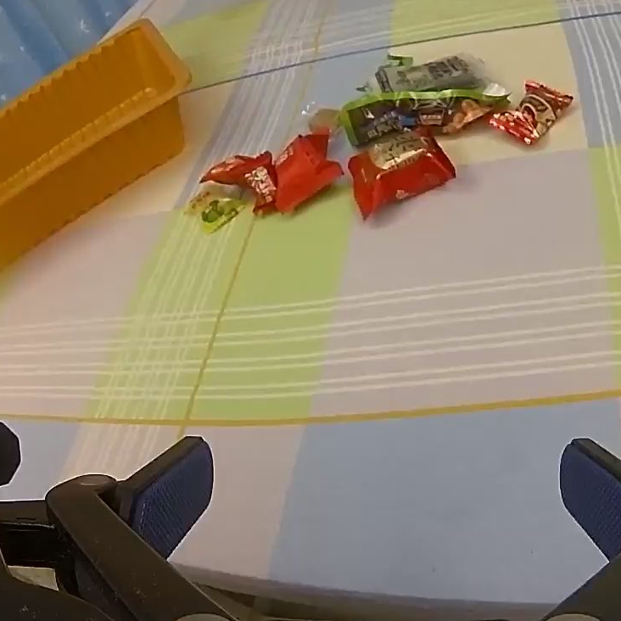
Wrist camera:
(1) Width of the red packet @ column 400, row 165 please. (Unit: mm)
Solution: 39 mm.
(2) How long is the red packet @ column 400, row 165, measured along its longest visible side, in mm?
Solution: 59 mm.
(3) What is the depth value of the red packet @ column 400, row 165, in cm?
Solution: 37.1 cm.
